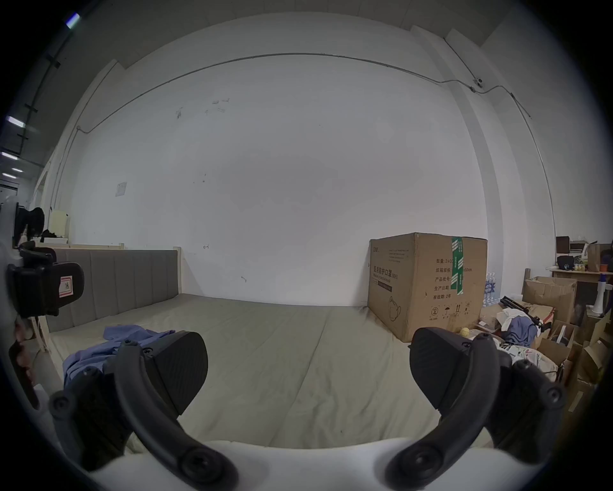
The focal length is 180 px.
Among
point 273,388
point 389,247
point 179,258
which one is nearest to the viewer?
point 273,388

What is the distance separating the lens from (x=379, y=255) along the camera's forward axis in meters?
1.108

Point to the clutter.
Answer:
(530, 326)

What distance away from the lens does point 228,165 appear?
1316 mm

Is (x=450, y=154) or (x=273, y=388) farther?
(x=450, y=154)

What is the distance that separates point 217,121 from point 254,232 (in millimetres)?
1167

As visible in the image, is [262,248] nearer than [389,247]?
No

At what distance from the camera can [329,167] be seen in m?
1.307

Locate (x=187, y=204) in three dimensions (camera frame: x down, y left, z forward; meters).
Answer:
(-0.350, 1.013, 1.309)

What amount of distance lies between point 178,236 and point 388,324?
5.474 feet

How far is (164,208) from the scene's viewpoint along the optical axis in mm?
1306

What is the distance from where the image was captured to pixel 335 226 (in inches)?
51.17

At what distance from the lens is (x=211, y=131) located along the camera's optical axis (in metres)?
1.324

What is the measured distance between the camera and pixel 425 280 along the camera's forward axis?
673 millimetres

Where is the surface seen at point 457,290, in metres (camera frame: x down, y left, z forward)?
(0.215, -0.735, 0.662)

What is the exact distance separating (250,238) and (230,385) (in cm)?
104.2

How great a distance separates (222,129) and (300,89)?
84.8 cm

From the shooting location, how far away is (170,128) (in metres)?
1.323
